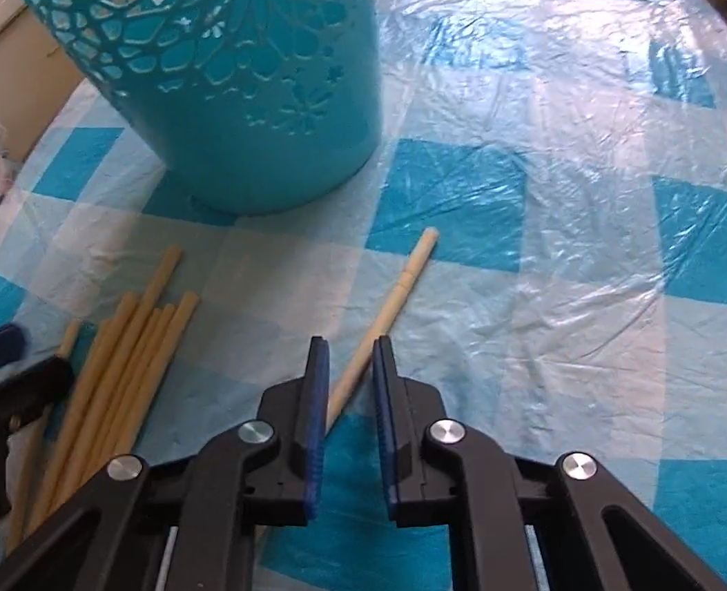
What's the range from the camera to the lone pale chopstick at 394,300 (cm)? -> 14
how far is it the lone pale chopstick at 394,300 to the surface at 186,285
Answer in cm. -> 8
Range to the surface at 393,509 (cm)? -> 7
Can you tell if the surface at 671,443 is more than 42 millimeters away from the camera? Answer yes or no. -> Yes
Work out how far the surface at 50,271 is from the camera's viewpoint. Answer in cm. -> 17
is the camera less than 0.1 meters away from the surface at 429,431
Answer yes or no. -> Yes
